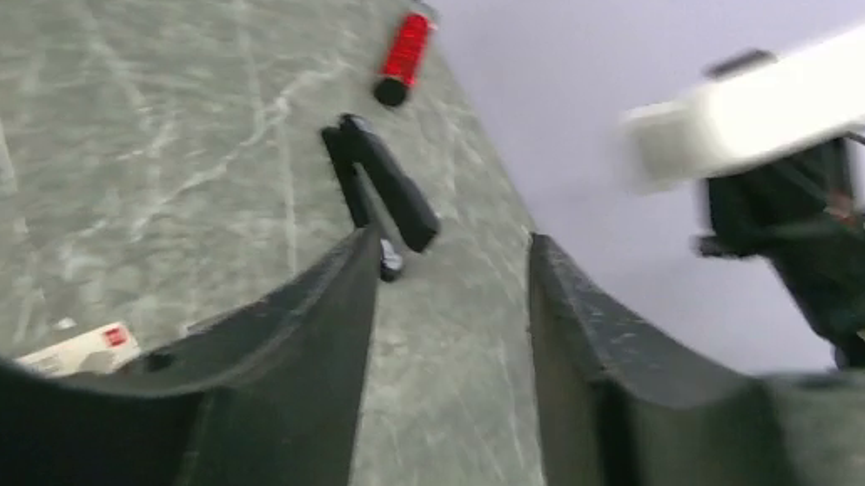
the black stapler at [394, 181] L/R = Left.
